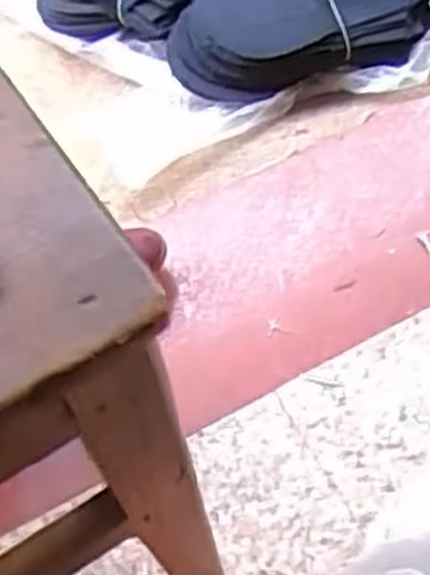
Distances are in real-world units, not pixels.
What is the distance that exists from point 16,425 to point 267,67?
0.663 meters

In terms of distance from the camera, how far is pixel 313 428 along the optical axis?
74.7 centimetres

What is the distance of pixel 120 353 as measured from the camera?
337mm

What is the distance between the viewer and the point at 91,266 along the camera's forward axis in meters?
0.356

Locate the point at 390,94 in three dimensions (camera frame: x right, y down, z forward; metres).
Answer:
(0.186, -0.205, 0.936)

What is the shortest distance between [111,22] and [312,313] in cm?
44.8

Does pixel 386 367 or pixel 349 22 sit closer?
pixel 386 367

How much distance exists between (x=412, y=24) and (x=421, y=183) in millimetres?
202

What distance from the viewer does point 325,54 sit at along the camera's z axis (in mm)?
921

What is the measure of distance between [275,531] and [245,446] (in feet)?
0.245

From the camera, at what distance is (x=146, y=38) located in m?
1.030

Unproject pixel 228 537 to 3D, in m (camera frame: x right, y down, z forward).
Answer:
(0.012, 0.196, 0.709)

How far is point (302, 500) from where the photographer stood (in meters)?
0.717

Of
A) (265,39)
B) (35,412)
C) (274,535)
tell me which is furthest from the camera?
(265,39)

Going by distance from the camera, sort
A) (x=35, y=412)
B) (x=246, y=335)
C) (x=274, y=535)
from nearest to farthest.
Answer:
(x=35, y=412)
(x=274, y=535)
(x=246, y=335)

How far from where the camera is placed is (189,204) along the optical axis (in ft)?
2.904

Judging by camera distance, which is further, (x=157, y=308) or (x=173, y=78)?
(x=173, y=78)

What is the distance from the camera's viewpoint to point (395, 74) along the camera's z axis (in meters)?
0.937

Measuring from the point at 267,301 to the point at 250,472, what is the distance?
162mm

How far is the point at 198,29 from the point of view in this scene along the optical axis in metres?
0.984

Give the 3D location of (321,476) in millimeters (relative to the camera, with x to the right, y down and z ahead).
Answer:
(87, 154, 726)

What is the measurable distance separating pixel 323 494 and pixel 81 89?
1.895 feet

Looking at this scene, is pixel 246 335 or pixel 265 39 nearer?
pixel 246 335
